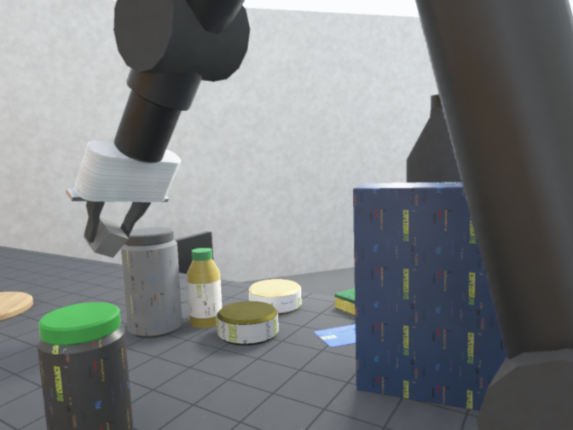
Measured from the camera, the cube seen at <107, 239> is 51 centimeters away.
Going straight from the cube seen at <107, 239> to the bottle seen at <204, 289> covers 18 centimeters.
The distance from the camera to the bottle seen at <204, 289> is 64 centimeters.
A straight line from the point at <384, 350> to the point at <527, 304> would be 24 centimeters long.
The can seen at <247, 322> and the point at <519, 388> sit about 39 centimeters from each other.
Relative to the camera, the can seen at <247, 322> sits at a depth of 58 centimeters.
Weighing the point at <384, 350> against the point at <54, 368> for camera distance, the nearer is the point at <54, 368>.
